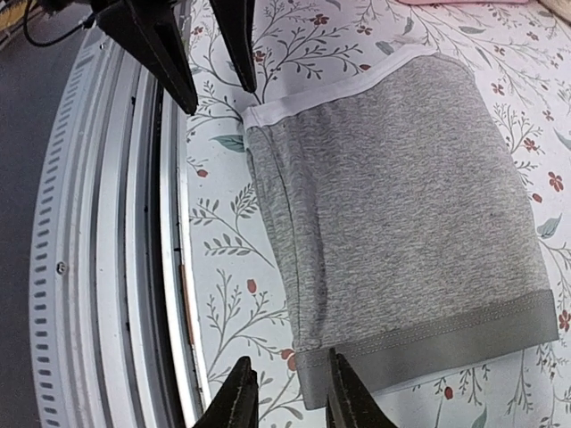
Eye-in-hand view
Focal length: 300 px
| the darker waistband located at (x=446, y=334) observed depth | 14.8 cm. |
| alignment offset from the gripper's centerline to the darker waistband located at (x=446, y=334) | 9.0 cm to the right, 3.9 cm down. |
